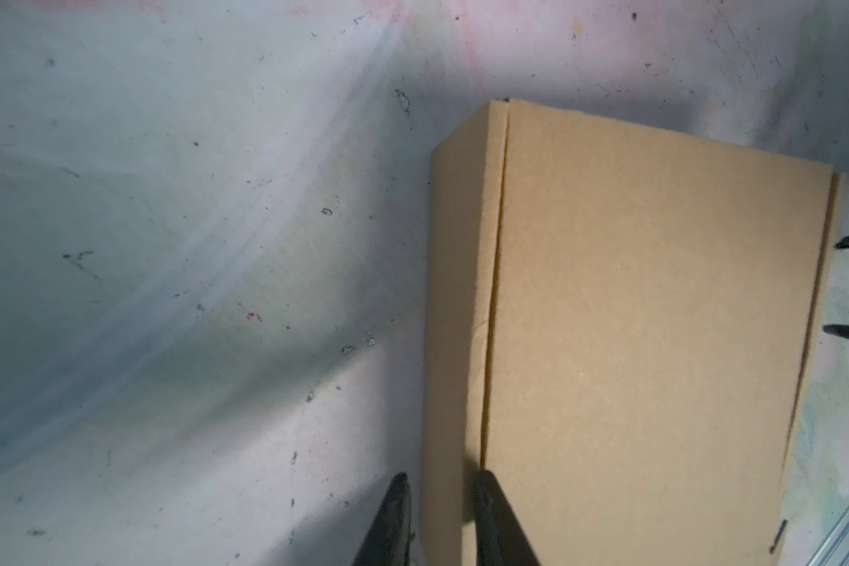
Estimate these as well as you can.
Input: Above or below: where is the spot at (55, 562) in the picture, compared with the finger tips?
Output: Below
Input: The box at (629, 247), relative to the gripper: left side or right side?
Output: Right
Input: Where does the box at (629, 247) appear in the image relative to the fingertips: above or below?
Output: Above
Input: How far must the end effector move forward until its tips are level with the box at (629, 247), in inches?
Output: Roughly 1.4 inches
